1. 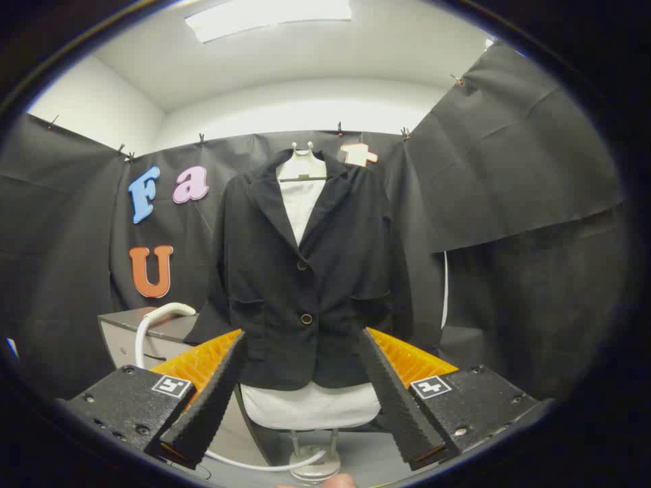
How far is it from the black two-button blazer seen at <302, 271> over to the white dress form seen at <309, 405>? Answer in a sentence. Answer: distance from the black two-button blazer seen at <302, 271> to the white dress form seen at <309, 405> is roughly 34.3 cm
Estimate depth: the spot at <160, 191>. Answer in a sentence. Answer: The camera sees the spot at <160, 191> at a depth of 83.8 cm.
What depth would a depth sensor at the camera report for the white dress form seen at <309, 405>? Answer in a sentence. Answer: The range from the camera to the white dress form seen at <309, 405> is 33.5 cm.
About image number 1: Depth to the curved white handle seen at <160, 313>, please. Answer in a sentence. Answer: Looking through the camera, the curved white handle seen at <160, 313> is about 49.9 cm away.
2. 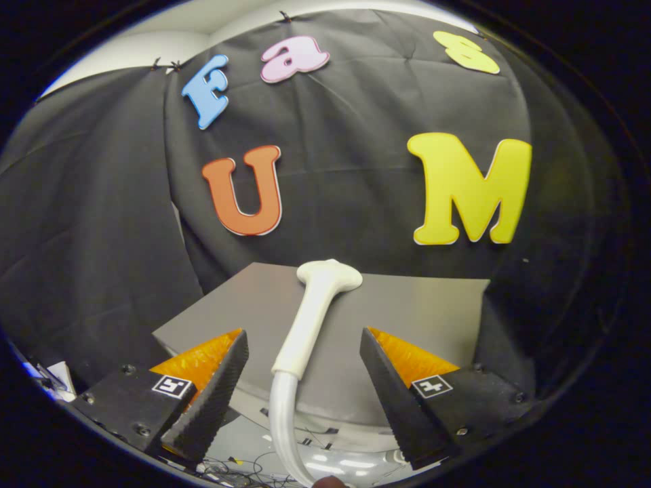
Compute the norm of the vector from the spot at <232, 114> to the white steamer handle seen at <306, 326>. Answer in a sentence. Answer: The estimated distance from the white steamer handle seen at <306, 326> to the spot at <232, 114> is 60.6 cm.
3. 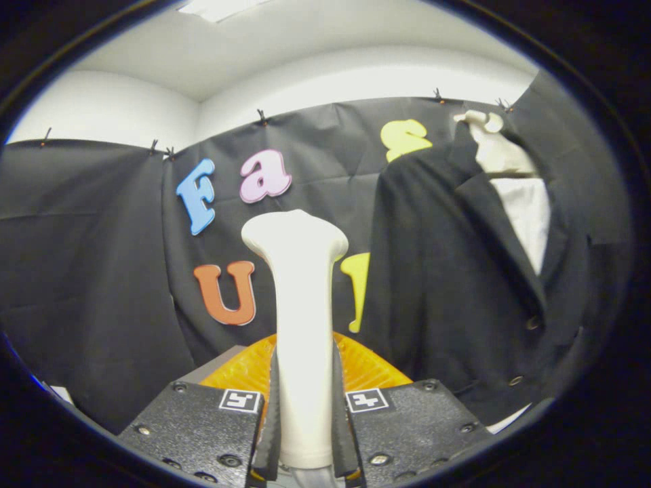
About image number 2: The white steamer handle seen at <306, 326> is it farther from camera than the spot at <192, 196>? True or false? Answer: false
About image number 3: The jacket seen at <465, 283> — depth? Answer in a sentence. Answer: The z-distance from the camera to the jacket seen at <465, 283> is 20.2 cm.
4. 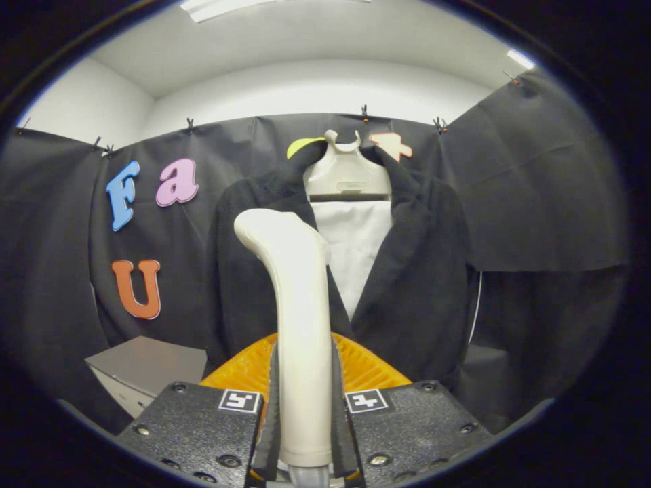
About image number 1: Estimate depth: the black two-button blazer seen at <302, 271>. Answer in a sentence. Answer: The scene depth at the black two-button blazer seen at <302, 271> is 42.8 cm.
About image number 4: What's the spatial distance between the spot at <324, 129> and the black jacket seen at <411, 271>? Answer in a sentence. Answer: In the real scene, the spot at <324, 129> and the black jacket seen at <411, 271> are separated by 74.6 cm, point to point.
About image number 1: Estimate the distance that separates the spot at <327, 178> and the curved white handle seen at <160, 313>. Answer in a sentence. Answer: The straight-line distance between the spot at <327, 178> and the curved white handle seen at <160, 313> is 66.6 cm.
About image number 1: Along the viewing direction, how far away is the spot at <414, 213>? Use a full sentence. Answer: The distance between the camera and the spot at <414, 213> comes out to 99.8 cm.
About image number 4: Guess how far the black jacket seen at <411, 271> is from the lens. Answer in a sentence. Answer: The estimated depth of the black jacket seen at <411, 271> from the camera is 25.6 cm.
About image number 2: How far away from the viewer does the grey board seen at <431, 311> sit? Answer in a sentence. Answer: As far as I can tell, the grey board seen at <431, 311> is 25.5 cm from the camera.
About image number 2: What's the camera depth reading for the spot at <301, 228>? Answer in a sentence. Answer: The picture puts the spot at <301, 228> at a depth of 57.2 cm.
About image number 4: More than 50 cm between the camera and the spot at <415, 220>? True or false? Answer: false
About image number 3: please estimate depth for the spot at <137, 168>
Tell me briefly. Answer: The depth of the spot at <137, 168> is 56.7 cm.
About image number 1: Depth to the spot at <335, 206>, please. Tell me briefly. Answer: The scene depth at the spot at <335, 206> is 46.5 cm.
